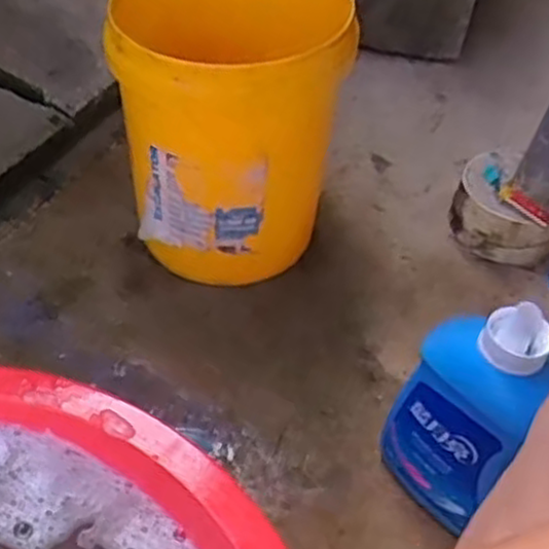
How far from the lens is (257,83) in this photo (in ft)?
2.84

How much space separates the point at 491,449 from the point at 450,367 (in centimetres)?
8.8

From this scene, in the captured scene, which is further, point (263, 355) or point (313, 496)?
point (263, 355)

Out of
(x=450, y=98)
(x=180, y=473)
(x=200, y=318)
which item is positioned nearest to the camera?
(x=180, y=473)

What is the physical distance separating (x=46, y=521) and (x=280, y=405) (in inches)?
13.89

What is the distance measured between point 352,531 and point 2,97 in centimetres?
94.9

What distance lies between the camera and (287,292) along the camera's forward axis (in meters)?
1.14

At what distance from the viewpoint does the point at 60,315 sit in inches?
41.77

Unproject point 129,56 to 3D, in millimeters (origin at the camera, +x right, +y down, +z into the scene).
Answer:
(-174, -260, 908)

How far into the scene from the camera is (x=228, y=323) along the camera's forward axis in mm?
1071

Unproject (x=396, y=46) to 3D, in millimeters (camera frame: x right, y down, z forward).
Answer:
(241, -459, 1607)

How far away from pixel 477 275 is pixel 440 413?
430mm

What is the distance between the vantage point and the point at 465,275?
1.19 metres

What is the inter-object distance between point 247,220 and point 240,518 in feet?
1.52

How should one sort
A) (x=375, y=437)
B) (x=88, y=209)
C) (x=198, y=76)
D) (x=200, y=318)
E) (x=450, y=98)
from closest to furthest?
(x=198, y=76)
(x=375, y=437)
(x=200, y=318)
(x=88, y=209)
(x=450, y=98)

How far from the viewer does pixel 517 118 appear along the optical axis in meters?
1.45

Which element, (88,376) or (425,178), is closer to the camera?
(88,376)

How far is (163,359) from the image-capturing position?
101.7 centimetres

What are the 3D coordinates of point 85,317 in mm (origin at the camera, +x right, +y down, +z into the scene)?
(-266, 60, 1055)

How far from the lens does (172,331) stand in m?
1.05

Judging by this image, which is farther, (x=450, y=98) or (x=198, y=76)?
(x=450, y=98)

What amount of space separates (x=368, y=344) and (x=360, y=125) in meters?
0.50

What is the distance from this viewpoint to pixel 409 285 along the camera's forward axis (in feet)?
3.79
